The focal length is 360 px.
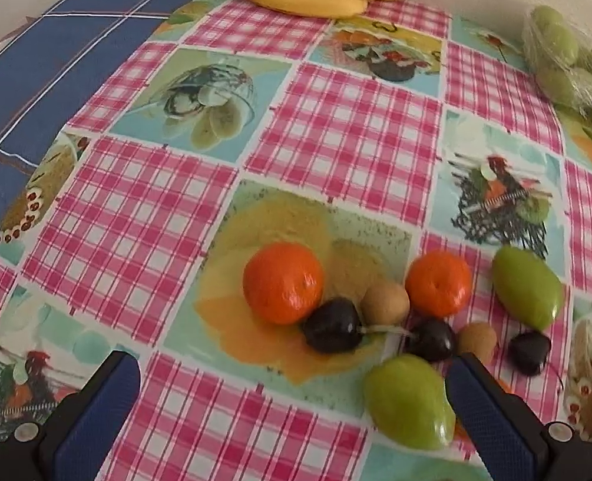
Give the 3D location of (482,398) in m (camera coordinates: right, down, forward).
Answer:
(0.050, 0.041, 0.080)

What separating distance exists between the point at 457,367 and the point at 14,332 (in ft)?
0.817

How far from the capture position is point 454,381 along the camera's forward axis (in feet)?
0.320

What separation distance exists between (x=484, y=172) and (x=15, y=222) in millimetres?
358

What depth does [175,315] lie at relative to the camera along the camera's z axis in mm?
192

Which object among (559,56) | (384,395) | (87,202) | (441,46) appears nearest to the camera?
(384,395)

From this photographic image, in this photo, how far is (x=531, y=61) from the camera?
0.291 m

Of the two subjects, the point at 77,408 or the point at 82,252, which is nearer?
the point at 77,408

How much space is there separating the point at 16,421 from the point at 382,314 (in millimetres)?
230

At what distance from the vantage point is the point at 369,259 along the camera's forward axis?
21.0 cm

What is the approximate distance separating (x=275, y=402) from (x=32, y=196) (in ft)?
0.768

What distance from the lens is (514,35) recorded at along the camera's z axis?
0.345 metres

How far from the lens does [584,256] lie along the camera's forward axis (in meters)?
0.215

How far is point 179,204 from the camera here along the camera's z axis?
0.223 metres

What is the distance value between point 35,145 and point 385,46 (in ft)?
1.099

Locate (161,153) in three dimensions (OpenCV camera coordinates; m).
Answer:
(-0.096, -0.062, 0.240)

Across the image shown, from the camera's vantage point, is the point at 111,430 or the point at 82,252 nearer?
the point at 111,430

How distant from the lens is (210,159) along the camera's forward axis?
238 mm

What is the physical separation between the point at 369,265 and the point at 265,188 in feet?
0.266

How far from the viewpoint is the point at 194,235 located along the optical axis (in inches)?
8.44

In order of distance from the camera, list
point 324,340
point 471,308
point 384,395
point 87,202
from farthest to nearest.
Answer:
point 87,202 → point 471,308 → point 324,340 → point 384,395

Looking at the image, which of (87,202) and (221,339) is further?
(87,202)

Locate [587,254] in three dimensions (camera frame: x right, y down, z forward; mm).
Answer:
(229, 9, 216)
